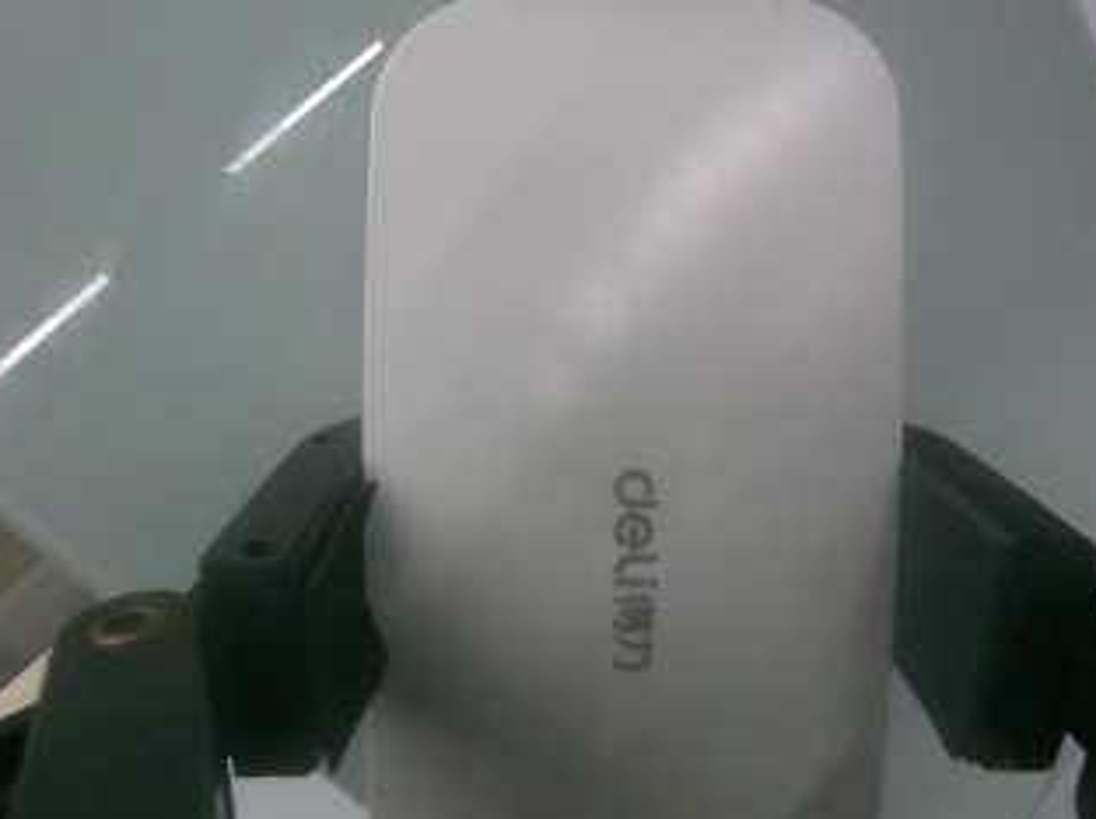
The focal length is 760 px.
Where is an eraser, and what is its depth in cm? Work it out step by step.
Position in the image: (632, 351)
Opposite edges: (365, 419), (901, 419)
Apparent size = 901 - 365 = 536 px
True size ≈ 6.0 cm
Depth = focal length × true size / apparent size = 760 × 6.0 / 536 = 8.5 cm
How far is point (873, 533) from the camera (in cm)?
8.6
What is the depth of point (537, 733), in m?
0.09
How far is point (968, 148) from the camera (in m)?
0.16
